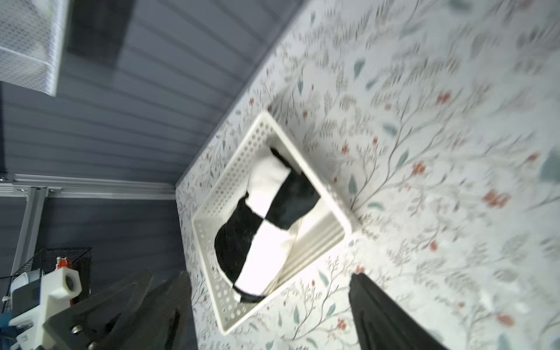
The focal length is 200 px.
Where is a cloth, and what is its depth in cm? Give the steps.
Position in the image: (255, 238)
Opposite edges: (232, 286), (291, 168)
Span in the image = sqrt((291 - 232)**2 + (286 - 168)**2) = 132 px
True span ~ 22.5 cm
Distance from the camera = focal length * true span / span in the image = 200 * 22.5 / 132 = 34.1 cm
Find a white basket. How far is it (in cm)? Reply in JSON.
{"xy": [331, 231], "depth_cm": 35.1}
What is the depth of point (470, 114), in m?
0.248
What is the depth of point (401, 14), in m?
0.317
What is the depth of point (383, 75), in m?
0.324
